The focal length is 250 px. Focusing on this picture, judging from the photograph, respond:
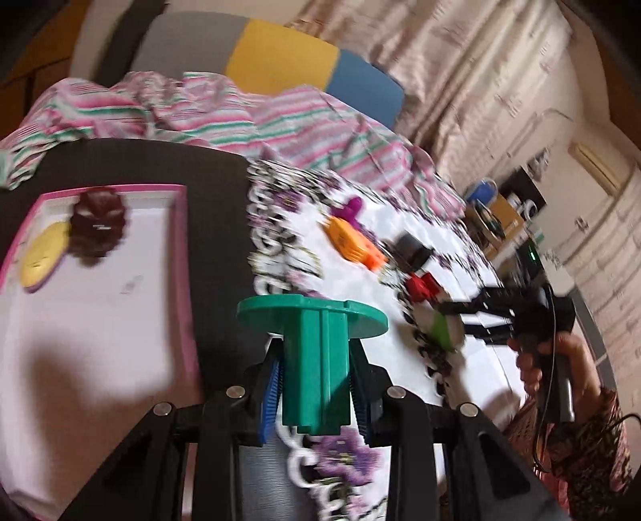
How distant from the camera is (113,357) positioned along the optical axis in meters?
0.13

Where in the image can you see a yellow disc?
[40,257]

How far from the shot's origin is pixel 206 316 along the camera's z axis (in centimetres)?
18.9

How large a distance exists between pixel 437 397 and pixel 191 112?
2.402 ft

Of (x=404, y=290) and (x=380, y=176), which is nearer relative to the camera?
(x=404, y=290)

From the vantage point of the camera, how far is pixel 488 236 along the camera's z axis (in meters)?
1.57

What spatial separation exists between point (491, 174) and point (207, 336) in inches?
94.13

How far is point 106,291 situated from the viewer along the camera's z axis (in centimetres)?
15.0

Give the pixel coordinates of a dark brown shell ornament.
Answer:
[100,225]

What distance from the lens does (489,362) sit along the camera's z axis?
336mm

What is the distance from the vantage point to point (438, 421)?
0.199ft

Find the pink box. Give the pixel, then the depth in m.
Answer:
[182,257], 0.174 m

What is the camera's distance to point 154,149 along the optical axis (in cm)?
30.0

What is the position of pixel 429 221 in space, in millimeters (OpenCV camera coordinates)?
(324, -167, 629)

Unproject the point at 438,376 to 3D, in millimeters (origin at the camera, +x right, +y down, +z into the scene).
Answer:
(149, 116, 254)

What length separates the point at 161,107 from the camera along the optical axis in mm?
415

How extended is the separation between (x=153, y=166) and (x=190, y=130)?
0.25 m

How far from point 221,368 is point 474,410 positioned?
16.5 cm

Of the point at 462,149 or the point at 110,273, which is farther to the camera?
the point at 462,149

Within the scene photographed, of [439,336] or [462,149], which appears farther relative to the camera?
[462,149]
